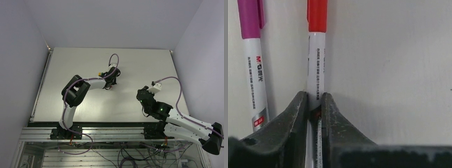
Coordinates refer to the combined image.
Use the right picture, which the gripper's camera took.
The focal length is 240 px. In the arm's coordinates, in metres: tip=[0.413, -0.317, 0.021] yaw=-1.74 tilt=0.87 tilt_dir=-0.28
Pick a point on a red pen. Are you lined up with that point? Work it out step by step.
Red pen: at (316, 68)
Going straight down, the gripper lands at: (327, 98)
Offset right in the image ≈ -0.008 m
Offset up in the image ≈ 0.019 m
Image right, in the arm's axes = (cos(yaw), sin(yaw)) = (cos(-1.74), sin(-1.74)) = (-0.168, -0.986)
Image up, in the arm's axes = (-sin(yaw), cos(yaw)) = (0.986, -0.168)
Move = offset right × image right + offset up × image up = -0.008 × (-0.168, -0.986) + 0.019 × (0.986, -0.168) = (0.020, 0.005) m
Target = tip + move = (0.413, -0.317) + (0.020, 0.005) = (0.433, -0.312) m
Distance to move = √(0.020² + 0.005²) = 0.021 m
Lined up (within 0.02 m)? 0.021 ≥ 0.02, so no
